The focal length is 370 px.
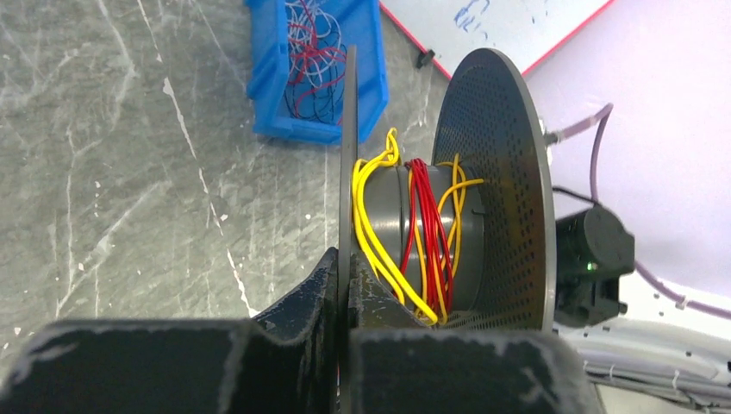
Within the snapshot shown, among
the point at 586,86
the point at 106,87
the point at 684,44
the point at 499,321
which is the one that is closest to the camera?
the point at 499,321

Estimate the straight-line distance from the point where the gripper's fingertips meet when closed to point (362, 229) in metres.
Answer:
0.01

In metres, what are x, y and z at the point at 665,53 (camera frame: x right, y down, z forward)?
(0.490, -0.253, 0.599)

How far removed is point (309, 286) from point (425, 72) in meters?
0.70

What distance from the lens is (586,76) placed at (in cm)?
69.0

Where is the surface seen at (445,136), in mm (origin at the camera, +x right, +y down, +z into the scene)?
(45, -41, 210)

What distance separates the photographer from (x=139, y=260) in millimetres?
384

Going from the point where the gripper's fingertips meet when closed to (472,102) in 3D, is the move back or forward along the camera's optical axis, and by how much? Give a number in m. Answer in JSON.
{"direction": "forward", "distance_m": 0.027}

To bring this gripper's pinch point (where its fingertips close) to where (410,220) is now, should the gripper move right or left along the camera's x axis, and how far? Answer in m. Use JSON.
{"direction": "right", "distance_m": 0.027}

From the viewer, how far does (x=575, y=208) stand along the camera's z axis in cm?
77.1

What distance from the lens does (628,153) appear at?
67.3cm

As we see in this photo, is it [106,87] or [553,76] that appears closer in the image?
[106,87]

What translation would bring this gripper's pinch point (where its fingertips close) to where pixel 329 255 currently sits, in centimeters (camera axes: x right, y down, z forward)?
(-0.6, -0.1, -1.9)

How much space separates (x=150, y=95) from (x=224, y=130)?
87 millimetres

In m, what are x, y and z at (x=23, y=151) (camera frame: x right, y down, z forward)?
(-0.320, -0.054, 0.345)

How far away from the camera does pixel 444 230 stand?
6.44 inches

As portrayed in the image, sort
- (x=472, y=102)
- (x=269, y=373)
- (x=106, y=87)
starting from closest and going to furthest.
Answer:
(x=269, y=373)
(x=472, y=102)
(x=106, y=87)

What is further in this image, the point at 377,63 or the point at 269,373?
the point at 377,63

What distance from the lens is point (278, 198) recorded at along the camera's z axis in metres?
0.49

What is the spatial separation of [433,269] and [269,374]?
12.4 centimetres

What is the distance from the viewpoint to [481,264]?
164mm

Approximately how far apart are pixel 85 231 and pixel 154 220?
0.06 m

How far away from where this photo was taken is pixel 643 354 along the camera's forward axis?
47.6 centimetres

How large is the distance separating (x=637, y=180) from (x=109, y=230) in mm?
820

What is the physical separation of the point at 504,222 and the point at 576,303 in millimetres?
300

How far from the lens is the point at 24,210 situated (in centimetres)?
33.8

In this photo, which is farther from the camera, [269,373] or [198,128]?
[198,128]
